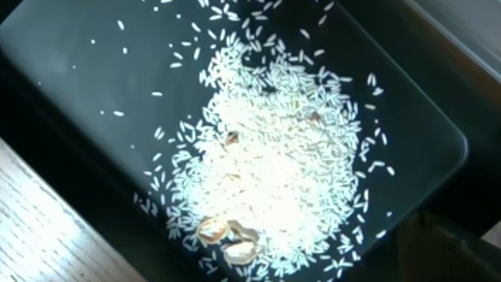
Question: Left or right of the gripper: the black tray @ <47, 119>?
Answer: I'd say left.

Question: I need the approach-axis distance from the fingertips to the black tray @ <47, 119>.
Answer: The black tray @ <47, 119> is 16.3 centimeters ahead.

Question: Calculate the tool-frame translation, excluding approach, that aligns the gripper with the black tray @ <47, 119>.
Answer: Move 8.7 centimeters to the left and 7.1 centimeters down.

